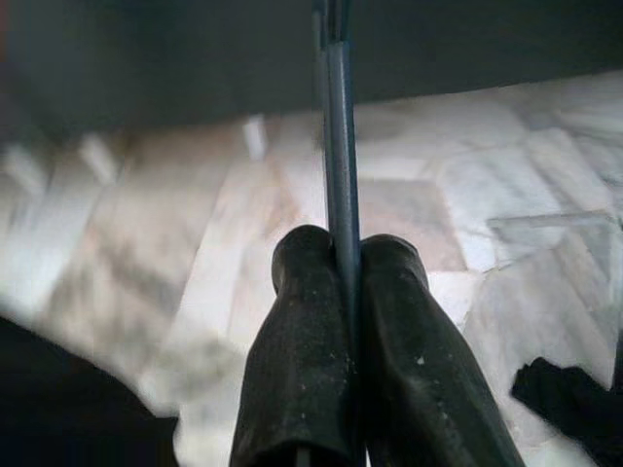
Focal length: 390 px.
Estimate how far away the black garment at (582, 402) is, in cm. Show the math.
Physical size ≈ 11.4 cm
Endpoints: (560, 430), (598, 383)
Apparent size = √((598 − 560)² + (430 − 383)²) = 60 px
Distance from the camera = focal length × physical size ÷ apparent size = 390 × 11.4 ÷ 60 = 74.1 cm
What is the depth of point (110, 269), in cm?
90.9
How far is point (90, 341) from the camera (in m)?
0.823
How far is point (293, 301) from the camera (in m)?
0.067
